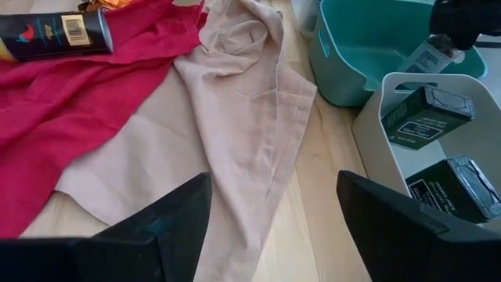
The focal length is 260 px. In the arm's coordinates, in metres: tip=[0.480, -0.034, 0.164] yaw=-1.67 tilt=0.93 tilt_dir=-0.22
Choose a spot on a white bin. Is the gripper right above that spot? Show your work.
White bin: pixel (368, 129)
Going straight down, the gripper lands at: (238, 247)
Gap right in the image ≈ 0.143 m
Gap up in the image ≈ 0.126 m
Image right, in the arm's axes = (cos(yaw), sin(yaw)) = (cos(-1.67), sin(-1.67)) = (-0.099, -0.995)
Image up, in the arm's axes = (-sin(yaw), cos(yaw)) = (0.995, -0.099)
Move = gap right × image right + gap up × image up = 0.143 × (-0.099, -0.995) + 0.126 × (0.995, -0.099) = (0.111, -0.155) m
Goal = tip + move = (0.480, -0.034) + (0.111, -0.155) = (0.591, -0.189) m
Length of the move = √(0.111² + (-0.155)²) = 0.191 m
Lined up (within 0.02 m)? 0.191 ≥ 0.02, so no
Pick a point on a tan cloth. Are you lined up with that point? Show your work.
Tan cloth: pixel (235, 117)
Going straight down, the gripper lands at: (238, 247)
Gap right in the image ≈ -0.009 m
Gap up in the image ≈ 0.143 m
Image right, in the arm's axes = (cos(yaw), sin(yaw)) = (cos(-1.67), sin(-1.67)) = (-0.099, -0.995)
Image up, in the arm's axes = (-sin(yaw), cos(yaw)) = (0.995, -0.099)
Move = gap right × image right + gap up × image up = -0.009 × (-0.099, -0.995) + 0.143 × (0.995, -0.099) = (0.143, -0.005) m
Goal = tip + move = (0.480, -0.034) + (0.143, -0.005) = (0.623, -0.039) m
Length of the move = √(0.143² + (-0.005)²) = 0.143 m
Lined up (within 0.02 m)? 0.143 ≥ 0.02, so no
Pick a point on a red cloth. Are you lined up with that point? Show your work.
Red cloth: pixel (70, 102)
Going straight down, the gripper lands at: (238, 247)
Gap right in the image ≈ -0.189 m
Gap up in the image ≈ 0.139 m
Image right, in the arm's axes = (cos(yaw), sin(yaw)) = (cos(-1.67), sin(-1.67)) = (-0.099, -0.995)
Image up, in the arm's axes = (-sin(yaw), cos(yaw)) = (0.995, -0.099)
Move = gap right × image right + gap up × image up = -0.189 × (-0.099, -0.995) + 0.139 × (0.995, -0.099) = (0.157, 0.174) m
Goal = tip + move = (0.480, -0.034) + (0.157, 0.174) = (0.637, 0.140) m
Length of the move = √(0.157² + 0.174²) = 0.234 m
Lined up (within 0.02 m)? 0.234 ≥ 0.02, so no
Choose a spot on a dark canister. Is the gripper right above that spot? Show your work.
Dark canister: pixel (55, 35)
Going straight down, the gripper lands at: (238, 247)
Gap right in the image ≈ -0.208 m
Gap up in the image ≈ 0.196 m
Image right, in the arm's axes = (cos(yaw), sin(yaw)) = (cos(-1.67), sin(-1.67)) = (-0.099, -0.995)
Image up, in the arm's axes = (-sin(yaw), cos(yaw)) = (0.995, -0.099)
Move = gap right × image right + gap up × image up = -0.208 × (-0.099, -0.995) + 0.196 × (0.995, -0.099) = (0.216, 0.188) m
Goal = tip + move = (0.480, -0.034) + (0.216, 0.188) = (0.696, 0.154) m
Length of the move = √(0.216² + 0.188²) = 0.286 m
Lined up (within 0.02 m)? 0.286 ≥ 0.02, so no
